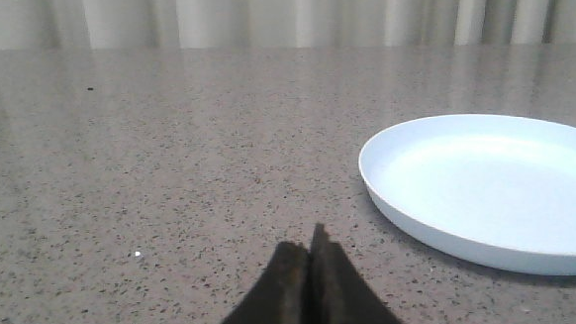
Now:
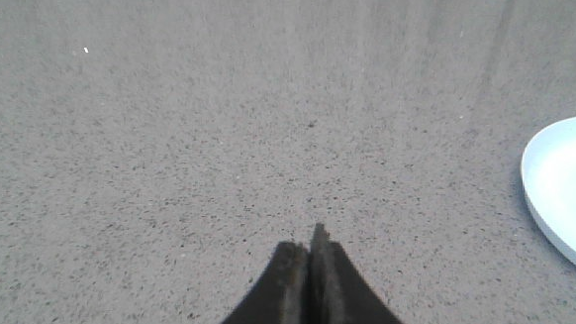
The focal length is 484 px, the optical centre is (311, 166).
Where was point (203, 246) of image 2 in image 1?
[307, 197]
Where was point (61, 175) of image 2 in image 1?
[176, 146]
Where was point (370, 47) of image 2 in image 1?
[474, 84]
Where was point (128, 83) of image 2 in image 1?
[241, 98]
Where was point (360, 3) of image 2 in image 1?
[461, 60]
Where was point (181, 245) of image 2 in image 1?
[285, 195]
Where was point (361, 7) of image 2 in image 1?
[462, 62]
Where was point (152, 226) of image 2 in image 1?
[257, 181]
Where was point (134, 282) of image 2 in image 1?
[236, 216]
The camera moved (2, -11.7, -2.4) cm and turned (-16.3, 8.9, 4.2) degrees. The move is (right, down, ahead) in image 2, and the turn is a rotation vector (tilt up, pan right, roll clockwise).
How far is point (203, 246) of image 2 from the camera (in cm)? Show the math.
Same point in image 1: (307, 197)
Lens distortion: small
With the camera's turn undone = (307, 197) rotated by (16.3, -8.9, -4.2) degrees = (227, 60)
Disparity in y = 60 - 246 = -186 px
Pixels from centre = 60 - 166 = -106 px
Depth = (focal length × move down - pixels from centre × move ahead) / disparity = (484 × (-11.7) - (-106) × (-2.4)) / (-186) = (-5662.8 - 254.4) / (-186) = -5917.2 / (-186) = 31.8 cm
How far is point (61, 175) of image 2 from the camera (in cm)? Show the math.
Same point in image 1: (176, 146)
Lens distortion: small
With the camera's turn undone = (176, 146) rotated by (16.3, -8.9, -4.2) degrees = (74, 11)
Disparity in y = 11 - 175 = -164 px
Pixels from centre = 11 - 166 = -155 px
Depth = (focal length × move down - pixels from centre × move ahead) / disparity = (484 × (-11.7) - (-155) × (-2.4)) / (-164) = (-5662.8 - 372) / (-164) = -6034.8 / (-164) = 36.8 cm
